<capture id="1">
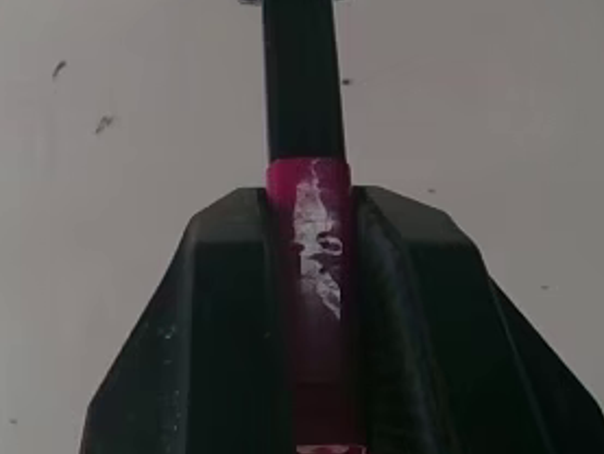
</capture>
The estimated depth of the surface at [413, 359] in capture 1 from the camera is 71 mm.
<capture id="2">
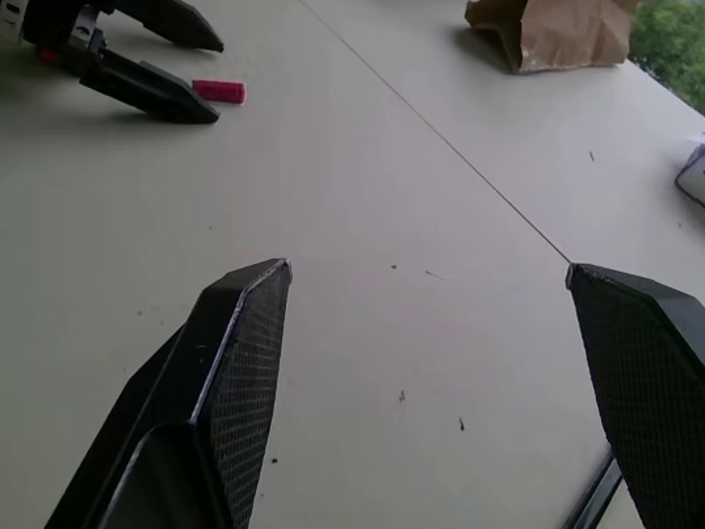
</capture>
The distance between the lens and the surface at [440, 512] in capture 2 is 220 mm.
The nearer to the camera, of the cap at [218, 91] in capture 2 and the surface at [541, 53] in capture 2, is the cap at [218, 91] in capture 2.
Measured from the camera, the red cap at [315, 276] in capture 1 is 90 mm away.
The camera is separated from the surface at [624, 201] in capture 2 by 419 mm.
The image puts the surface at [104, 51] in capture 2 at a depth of 267 mm.
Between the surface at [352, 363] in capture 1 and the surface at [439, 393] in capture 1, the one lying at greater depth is the surface at [352, 363] in capture 1.
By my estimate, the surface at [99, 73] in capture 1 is 221 mm from the camera.
